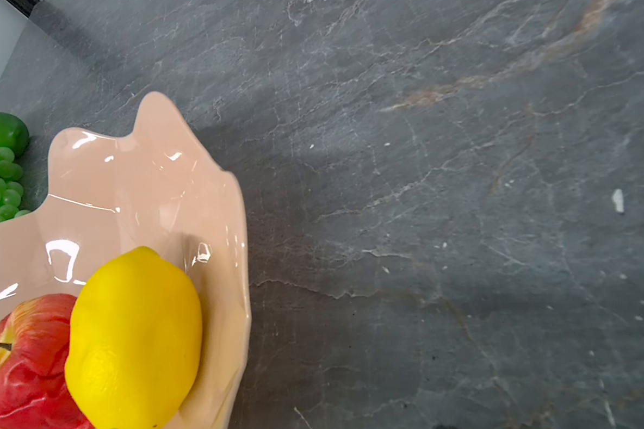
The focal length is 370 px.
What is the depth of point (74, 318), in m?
0.175
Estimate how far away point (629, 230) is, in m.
0.134
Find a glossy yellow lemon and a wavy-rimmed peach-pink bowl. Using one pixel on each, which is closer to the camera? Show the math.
Glossy yellow lemon: at (136, 325), depth ≈ 16.6 cm
Wavy-rimmed peach-pink bowl: at (136, 189), depth ≈ 24.5 cm
Comparison: 16.6 < 24.5
Answer: glossy yellow lemon
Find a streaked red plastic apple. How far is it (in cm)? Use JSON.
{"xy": [24, 402], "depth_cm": 17.9}
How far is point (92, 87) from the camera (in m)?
0.415
